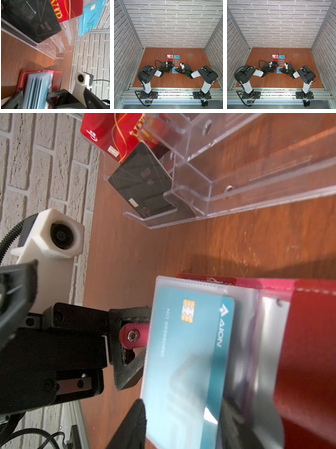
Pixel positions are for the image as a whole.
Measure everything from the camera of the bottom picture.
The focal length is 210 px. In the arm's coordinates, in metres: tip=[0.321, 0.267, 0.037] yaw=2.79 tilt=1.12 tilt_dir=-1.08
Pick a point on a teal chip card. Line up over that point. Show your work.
Teal chip card: pixel (187, 367)
Going straight down, the gripper lands at: (188, 408)
Error right in the image ~ 0.000 m
Error up in the image ~ 0.017 m
Image right, in the arm's axes = (cos(yaw), sin(yaw)) = (cos(2.79), sin(2.79)) = (-0.939, 0.344)
Image up, in the arm's axes = (-sin(yaw), cos(yaw)) = (-0.344, -0.939)
Move = error right * image right + error up * image up = 0.000 * (-0.939, 0.344) + 0.017 * (-0.344, -0.939) = (-0.006, -0.016) m
Target = tip + move = (0.321, 0.267) + (-0.006, -0.016) = (0.315, 0.251) m
Length of the move = sqrt((-0.006)**2 + (-0.016)**2) = 0.017 m
Lined up before the move (within 0.02 m)? 0.017 < 0.02, so yes
